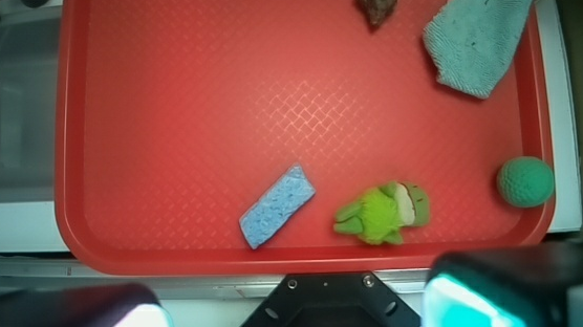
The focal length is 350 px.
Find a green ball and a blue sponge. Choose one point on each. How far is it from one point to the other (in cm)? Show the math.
Green ball: pixel (526, 181), depth ≈ 25.1 cm
Blue sponge: pixel (277, 205), depth ≈ 26.8 cm
Difference in the image plane ≈ 18.8 cm
Depth difference = 26.8 − 25.1 = 1.7 cm
Total distance = √(difference in the image plane² + depth difference²) = √(18.8² + 1.7²) = 18.9 cm
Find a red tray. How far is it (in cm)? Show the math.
Position in the image: (195, 83)
Opposite edges: (58, 100), (545, 100)
Size in the image = 545 − 58 = 487 px
Real size ≈ 40.6 cm
Distance from the camera = focal length × real size / size in the image = 350 × 40.6 / 487 = 29.2 cm
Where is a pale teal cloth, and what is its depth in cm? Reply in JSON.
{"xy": [476, 35], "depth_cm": 29.1}
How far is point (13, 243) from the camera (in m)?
0.28
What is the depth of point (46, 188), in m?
0.29
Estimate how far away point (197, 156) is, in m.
0.29
